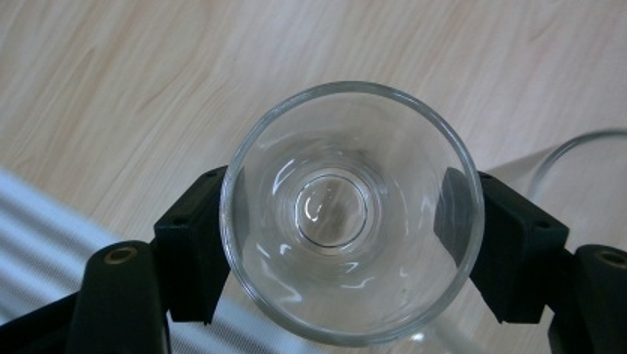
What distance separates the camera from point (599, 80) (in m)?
0.217

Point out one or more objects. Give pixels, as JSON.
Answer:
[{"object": "clear drinking glass", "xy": [348, 215]}]

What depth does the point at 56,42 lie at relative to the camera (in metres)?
0.246

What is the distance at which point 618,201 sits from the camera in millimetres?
208

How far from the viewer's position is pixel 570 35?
221 millimetres

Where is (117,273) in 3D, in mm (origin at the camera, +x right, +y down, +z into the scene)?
(-38, 19, 62)

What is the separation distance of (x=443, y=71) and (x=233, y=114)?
15.0 cm

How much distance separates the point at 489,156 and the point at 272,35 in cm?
17.4

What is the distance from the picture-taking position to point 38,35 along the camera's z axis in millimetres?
248

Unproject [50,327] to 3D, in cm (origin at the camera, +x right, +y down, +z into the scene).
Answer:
(-5.0, 2.9, 6.2)

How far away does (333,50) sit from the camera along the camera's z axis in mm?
231

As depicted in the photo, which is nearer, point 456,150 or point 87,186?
point 456,150

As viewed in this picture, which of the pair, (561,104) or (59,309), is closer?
(59,309)

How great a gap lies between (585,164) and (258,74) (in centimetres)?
22.9

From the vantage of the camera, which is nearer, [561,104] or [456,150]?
[456,150]

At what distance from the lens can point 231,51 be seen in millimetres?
236

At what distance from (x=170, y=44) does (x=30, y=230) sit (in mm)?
167

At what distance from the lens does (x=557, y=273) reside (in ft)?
0.230
